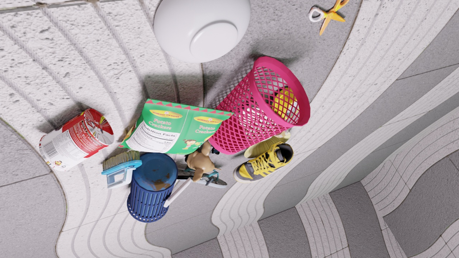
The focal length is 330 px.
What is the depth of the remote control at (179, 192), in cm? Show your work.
Edge pixels: (191, 178), (163, 207)
True size across the view: about 12.1 cm
Size in pixels = sqrt((191 - 163)^2 + (207 - 178)^2) = 40 px
Distance = focal length * true size / size in pixels = 330 * 12.1 / 40 = 99.8 cm
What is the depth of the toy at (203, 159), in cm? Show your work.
Edge pixels: (206, 140), (218, 169)
True size across the view: about 10.2 cm
Size in pixels = sqrt((218 - 206)^2 + (169 - 140)^2) = 31 px
Distance = focal length * true size / size in pixels = 330 * 10.2 / 31 = 108.6 cm
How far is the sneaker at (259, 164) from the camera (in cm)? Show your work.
Edge pixels: (236, 180), (291, 146)
True size across the view: about 23.8 cm
Size in pixels = sqrt((291 - 236)^2 + (180 - 146)^2) = 65 px
Distance = focal length * true size / size in pixels = 330 * 23.8 / 65 = 120.8 cm
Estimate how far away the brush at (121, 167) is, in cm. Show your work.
Edge pixels: (101, 174), (140, 158)
True size across the view: about 10.9 cm
Size in pixels = sqrt((140 - 101)^2 + (174 - 158)^2) = 42 px
Distance = focal length * true size / size in pixels = 330 * 10.9 / 42 = 85.6 cm
